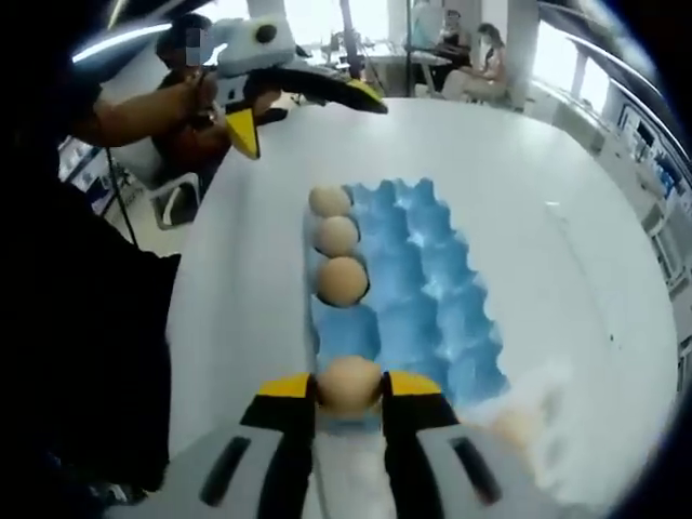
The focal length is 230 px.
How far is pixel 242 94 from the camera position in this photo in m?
0.145

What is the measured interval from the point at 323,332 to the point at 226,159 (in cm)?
43.2

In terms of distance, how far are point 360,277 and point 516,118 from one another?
2.533ft

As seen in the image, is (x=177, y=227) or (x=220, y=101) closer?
(x=220, y=101)

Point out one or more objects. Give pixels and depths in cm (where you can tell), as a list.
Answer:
- white tray (530, 416)
- smooth tan egg (349, 384): 9.8 cm

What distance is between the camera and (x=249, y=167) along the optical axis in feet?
1.171

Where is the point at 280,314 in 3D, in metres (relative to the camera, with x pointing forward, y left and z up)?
(0.209, 0.066, -0.046)

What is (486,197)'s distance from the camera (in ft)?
0.881

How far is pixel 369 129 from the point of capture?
38.8 centimetres

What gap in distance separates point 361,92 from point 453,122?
1.218 ft

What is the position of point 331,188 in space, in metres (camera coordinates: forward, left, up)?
(0.222, 0.018, 0.080)

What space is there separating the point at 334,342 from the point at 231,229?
214mm

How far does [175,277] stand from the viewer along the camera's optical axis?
24.6 centimetres

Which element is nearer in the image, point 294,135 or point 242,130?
point 242,130

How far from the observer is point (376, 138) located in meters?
0.362

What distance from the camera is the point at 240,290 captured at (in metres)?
0.227

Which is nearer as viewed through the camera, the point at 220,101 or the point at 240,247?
the point at 220,101

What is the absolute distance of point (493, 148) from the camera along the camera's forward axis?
341 millimetres
